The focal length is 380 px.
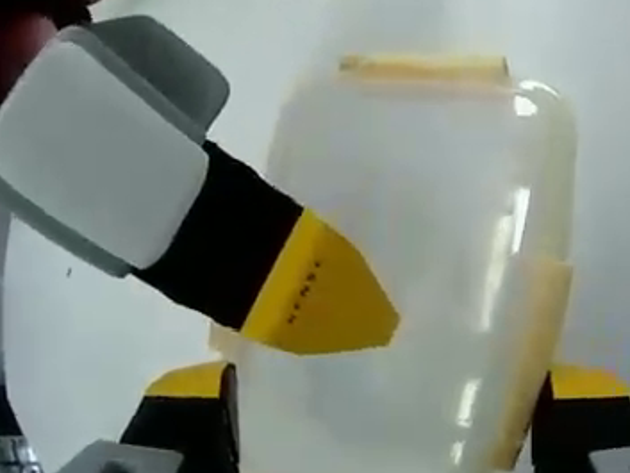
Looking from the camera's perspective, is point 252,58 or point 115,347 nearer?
point 252,58

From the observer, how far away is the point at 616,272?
0.421 ft

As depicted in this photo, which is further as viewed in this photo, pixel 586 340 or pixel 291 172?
pixel 291 172

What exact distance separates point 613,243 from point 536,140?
0.206 feet

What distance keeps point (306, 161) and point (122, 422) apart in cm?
34.3

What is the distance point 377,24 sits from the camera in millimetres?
220

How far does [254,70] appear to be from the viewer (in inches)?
10.95

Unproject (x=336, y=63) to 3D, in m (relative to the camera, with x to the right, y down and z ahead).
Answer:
(0.011, -0.114, 0.232)

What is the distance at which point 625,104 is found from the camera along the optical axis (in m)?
0.131

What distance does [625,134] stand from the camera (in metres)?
0.130

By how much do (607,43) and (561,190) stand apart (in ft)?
0.301

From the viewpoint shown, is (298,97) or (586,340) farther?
(298,97)

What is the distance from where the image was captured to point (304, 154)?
0.232 meters

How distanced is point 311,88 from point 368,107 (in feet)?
0.168

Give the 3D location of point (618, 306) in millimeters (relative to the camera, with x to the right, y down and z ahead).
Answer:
(130, 36, 126)

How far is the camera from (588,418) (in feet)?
0.195

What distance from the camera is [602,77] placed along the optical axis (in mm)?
138

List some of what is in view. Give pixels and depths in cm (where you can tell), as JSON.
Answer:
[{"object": "clear plastic container", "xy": [416, 206]}, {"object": "yellow latch", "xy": [425, 68], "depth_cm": 19.2}]
